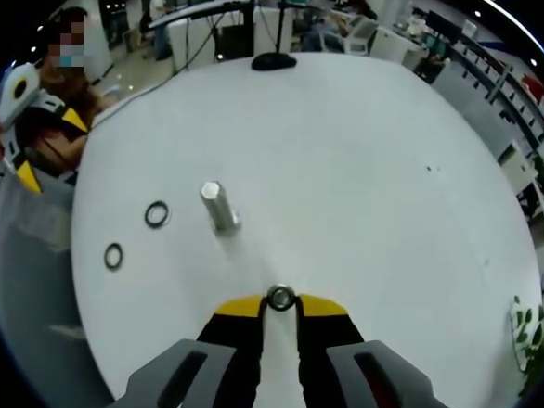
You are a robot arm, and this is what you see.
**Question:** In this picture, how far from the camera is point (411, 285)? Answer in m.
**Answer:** 0.176m

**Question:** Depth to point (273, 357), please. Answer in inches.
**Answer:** 5.6in

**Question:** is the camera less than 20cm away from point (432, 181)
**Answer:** no

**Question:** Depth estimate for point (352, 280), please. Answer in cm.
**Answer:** 18.1cm

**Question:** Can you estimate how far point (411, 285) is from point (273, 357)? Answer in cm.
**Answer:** 17.5cm

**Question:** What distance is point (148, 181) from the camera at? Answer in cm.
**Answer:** 22.8cm

